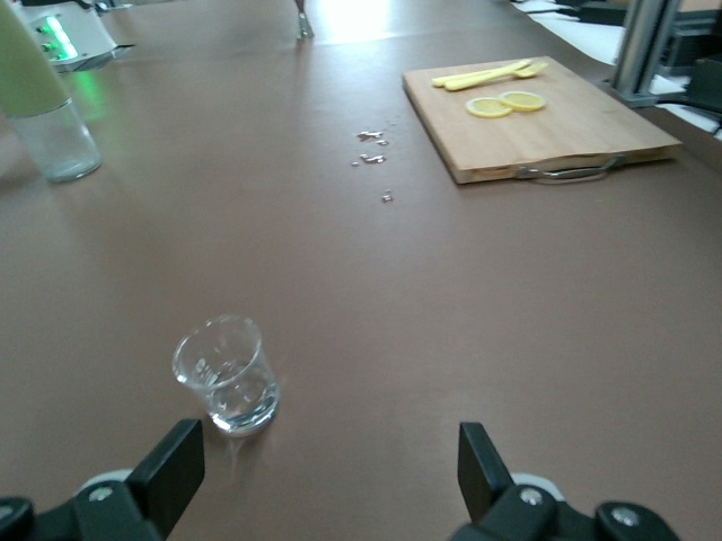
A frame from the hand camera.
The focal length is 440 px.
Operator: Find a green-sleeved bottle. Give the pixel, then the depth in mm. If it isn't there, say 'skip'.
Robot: (38,103), 482 millimetres
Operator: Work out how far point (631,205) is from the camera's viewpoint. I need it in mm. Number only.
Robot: 404
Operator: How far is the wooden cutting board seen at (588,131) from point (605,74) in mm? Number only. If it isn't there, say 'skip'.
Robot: 227
